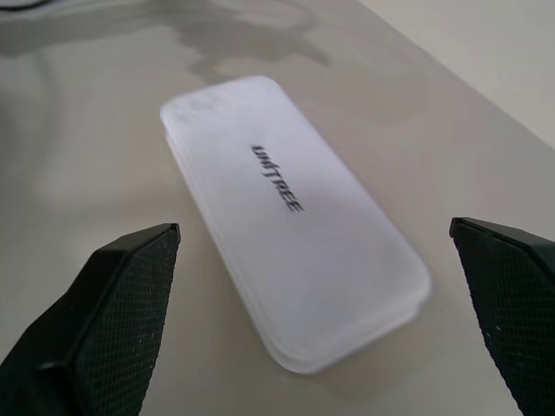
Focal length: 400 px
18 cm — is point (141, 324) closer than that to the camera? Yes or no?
Yes
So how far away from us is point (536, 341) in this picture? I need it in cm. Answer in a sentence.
The distance between the camera and point (536, 341) comes out to 6.9 cm.
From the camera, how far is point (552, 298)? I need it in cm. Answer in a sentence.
Looking through the camera, point (552, 298) is about 6.5 cm away.
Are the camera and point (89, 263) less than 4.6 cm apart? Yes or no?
No
